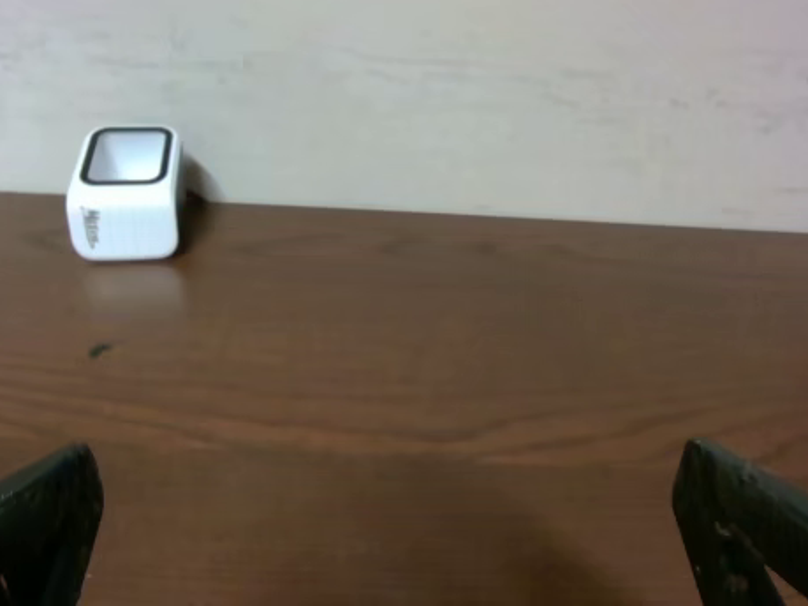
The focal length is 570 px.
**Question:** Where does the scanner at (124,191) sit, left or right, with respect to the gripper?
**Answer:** left

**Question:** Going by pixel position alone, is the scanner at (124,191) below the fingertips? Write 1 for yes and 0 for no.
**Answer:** 0

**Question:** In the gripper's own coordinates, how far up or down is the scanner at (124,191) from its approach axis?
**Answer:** down 0.050 metres

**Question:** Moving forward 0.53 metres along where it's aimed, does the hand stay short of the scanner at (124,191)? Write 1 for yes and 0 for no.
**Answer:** 0

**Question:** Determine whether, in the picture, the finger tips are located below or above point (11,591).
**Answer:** above

